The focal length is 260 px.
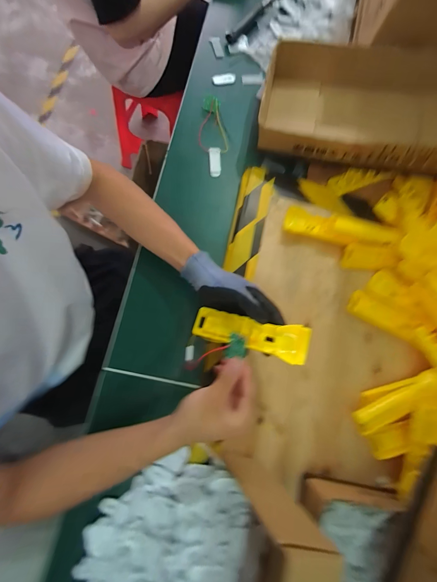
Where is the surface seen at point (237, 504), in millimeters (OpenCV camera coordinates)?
(25, 281, 341)

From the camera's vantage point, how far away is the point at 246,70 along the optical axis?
1.895 feet

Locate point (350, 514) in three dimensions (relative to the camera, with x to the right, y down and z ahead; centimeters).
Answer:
(18.8, 31.7, 36.8)

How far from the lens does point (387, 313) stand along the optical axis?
1.560 ft

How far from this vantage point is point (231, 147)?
1.779 ft

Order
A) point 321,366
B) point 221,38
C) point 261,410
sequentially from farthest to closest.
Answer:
point 221,38
point 321,366
point 261,410

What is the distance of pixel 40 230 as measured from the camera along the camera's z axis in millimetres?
287

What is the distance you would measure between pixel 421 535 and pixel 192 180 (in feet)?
2.04

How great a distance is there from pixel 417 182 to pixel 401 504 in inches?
22.17

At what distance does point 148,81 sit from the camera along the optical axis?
0.79m

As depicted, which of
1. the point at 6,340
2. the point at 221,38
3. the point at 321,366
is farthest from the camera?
the point at 221,38

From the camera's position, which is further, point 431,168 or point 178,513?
point 431,168

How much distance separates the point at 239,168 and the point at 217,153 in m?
0.05

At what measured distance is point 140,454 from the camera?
30.8 cm

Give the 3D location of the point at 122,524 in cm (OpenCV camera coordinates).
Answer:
(-14.1, 34.2, 38.0)

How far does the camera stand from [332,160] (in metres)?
0.49

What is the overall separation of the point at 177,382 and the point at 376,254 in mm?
430

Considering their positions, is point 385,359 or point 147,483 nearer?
point 147,483

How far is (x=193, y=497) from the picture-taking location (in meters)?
0.37

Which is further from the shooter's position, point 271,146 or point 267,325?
point 271,146

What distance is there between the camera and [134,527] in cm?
37.8

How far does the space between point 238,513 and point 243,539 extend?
0.03 meters

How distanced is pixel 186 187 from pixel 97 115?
1321 mm
